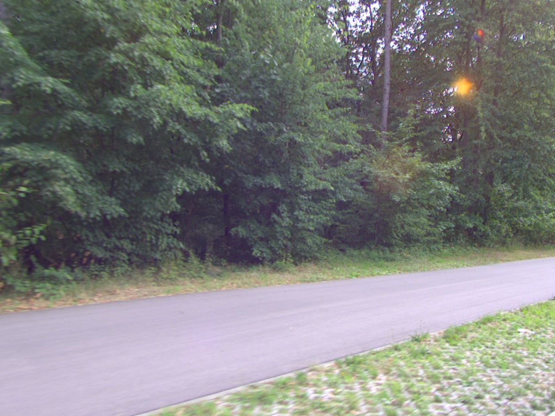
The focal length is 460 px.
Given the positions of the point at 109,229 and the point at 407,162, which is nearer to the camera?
the point at 109,229

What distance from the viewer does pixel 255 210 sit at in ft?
39.8

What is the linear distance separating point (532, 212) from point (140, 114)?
24419mm

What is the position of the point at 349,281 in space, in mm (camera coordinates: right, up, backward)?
(1562, -1559, -10085)

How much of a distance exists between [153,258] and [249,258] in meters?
3.79

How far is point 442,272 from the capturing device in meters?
12.5

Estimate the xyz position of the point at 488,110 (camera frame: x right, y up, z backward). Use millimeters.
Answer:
(8765, 3899, -19479)

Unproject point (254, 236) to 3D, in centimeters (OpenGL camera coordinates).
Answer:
(-59, -69, -1156)

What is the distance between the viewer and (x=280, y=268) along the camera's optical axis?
11.4 meters

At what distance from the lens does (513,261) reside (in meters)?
16.4

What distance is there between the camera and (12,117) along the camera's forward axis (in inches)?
291

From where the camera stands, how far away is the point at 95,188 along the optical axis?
26.9ft

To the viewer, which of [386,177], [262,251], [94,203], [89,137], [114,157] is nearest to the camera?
[94,203]

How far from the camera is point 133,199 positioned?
8.98m

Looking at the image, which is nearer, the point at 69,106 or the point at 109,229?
the point at 69,106

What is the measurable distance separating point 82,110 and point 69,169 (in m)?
1.30

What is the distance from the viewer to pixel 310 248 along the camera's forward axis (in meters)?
13.1

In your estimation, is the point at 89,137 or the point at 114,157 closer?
the point at 114,157

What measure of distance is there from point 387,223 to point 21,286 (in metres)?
12.1

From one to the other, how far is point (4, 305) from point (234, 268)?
18.1 ft

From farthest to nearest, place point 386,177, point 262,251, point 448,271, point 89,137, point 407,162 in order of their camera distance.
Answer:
point 407,162
point 386,177
point 448,271
point 262,251
point 89,137

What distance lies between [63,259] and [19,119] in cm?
251

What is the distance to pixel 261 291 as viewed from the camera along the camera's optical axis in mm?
8328
